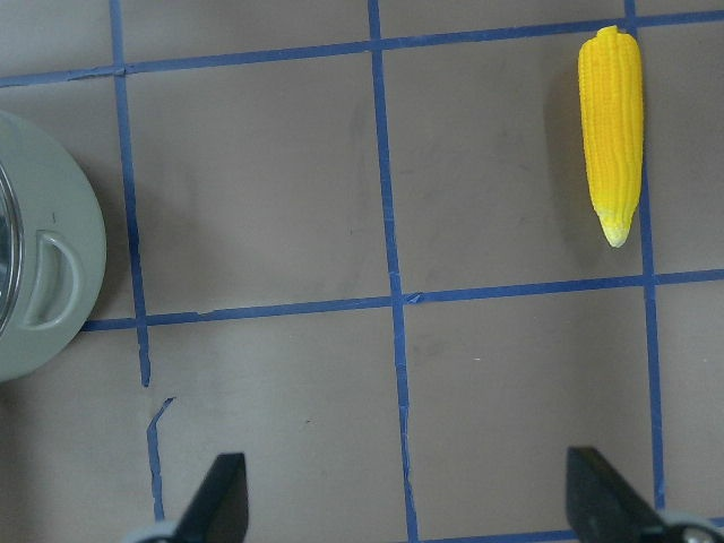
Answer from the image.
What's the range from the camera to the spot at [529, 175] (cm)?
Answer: 48.9cm
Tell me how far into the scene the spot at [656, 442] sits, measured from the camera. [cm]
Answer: 50.2cm
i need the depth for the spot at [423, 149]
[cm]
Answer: 48.9cm
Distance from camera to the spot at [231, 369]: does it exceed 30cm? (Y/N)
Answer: Y
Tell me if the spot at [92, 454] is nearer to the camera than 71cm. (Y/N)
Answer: Y
